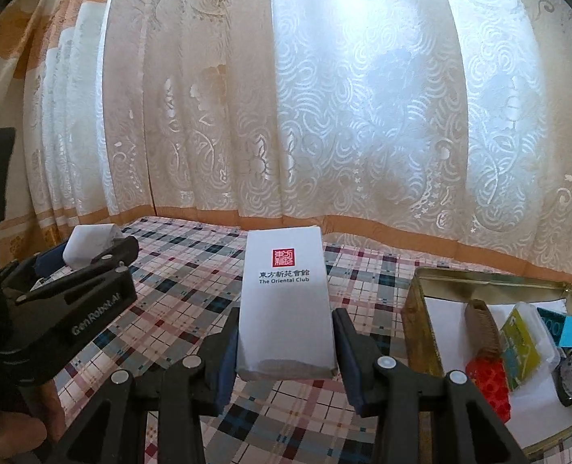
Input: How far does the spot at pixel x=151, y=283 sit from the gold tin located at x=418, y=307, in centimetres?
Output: 31 cm
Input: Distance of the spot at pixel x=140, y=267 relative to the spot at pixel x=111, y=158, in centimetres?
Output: 32 cm
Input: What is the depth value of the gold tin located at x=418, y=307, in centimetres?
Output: 18 cm
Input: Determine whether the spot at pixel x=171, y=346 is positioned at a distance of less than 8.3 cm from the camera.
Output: No
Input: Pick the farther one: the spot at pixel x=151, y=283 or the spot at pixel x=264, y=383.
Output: The spot at pixel x=151, y=283
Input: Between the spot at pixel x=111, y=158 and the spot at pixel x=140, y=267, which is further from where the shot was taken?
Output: The spot at pixel x=111, y=158
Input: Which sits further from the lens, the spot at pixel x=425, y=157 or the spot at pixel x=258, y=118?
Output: The spot at pixel x=258, y=118
